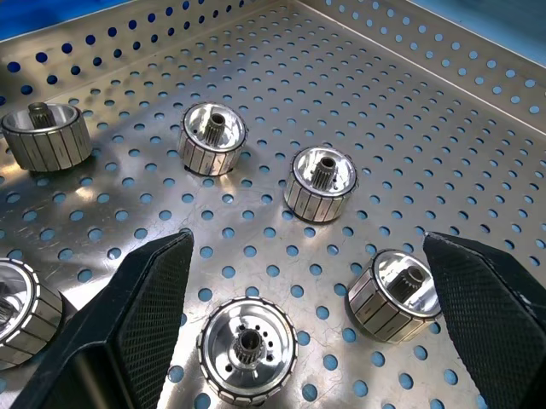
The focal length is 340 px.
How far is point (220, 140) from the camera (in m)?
0.187
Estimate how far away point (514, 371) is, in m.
0.064
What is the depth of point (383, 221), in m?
0.195
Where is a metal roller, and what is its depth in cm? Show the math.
Position in the image: (48, 140)
Edges: (33, 103), (61, 169)
Apparent size = √((61 - 33)² + (169 - 103)²) = 72 px
Actual size ≈ 3.4 cm
Distance = focal length × actual size / apparent size = 340 × 3.4 / 72 = 16.1 cm
